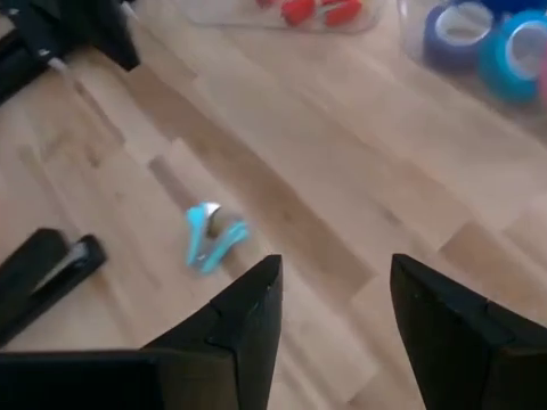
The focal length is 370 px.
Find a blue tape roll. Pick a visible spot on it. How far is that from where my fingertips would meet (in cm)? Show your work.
Where the fingertips would meet: pixel (341, 268), depth ~ 10.9 cm
Blue tape roll: pixel (508, 70), depth ~ 27.7 cm
Ahead = object depth - fingertip depth = 27.7 - 10.9 = 16.8 cm
Right of the fingertips ~ 14.2 cm
Down from the fingertips ~ -12.0 cm
Straight-line distance = sqrt(ahead**2 + right**2 + down**2) = sqrt(16.8**2 + 14.2**2 + (-12.0)**2) = 25.1 cm
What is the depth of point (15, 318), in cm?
32.0
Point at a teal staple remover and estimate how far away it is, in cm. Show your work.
Position in the image: (220, 229)
Opposite edges: (187, 252), (229, 213)
Size in the image = sqrt((229 - 187)**2 + (252 - 213)**2) = 57 px
Physical size ~ 4.9 cm
Distance from the camera = focal length * physical size / size in the image = 370 * 4.9 / 57 = 31.8 cm
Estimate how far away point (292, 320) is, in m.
0.28
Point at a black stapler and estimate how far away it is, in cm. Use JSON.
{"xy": [47, 267], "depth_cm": 30.2}
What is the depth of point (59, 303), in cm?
33.3
